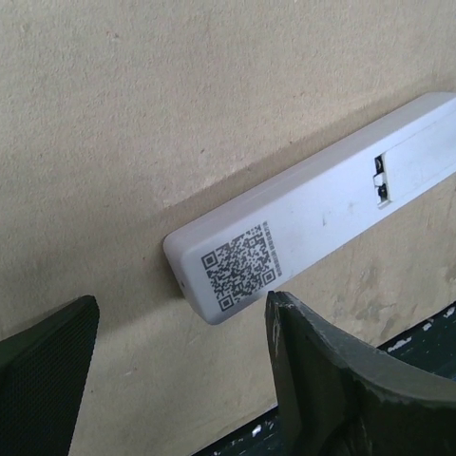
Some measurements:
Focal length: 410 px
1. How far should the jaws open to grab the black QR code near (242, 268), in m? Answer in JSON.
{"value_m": 0.028}
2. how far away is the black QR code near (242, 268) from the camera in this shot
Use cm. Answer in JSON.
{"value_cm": 15.0}
